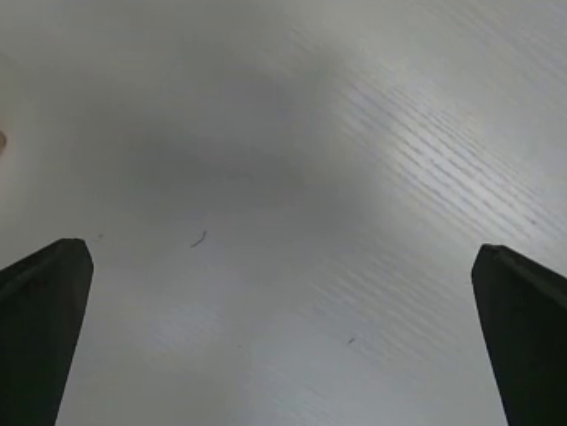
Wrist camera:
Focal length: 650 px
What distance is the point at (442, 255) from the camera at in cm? 31.5 cm
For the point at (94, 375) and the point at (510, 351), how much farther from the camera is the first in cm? 20.9 cm
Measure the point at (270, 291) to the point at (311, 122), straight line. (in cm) 8.6 cm
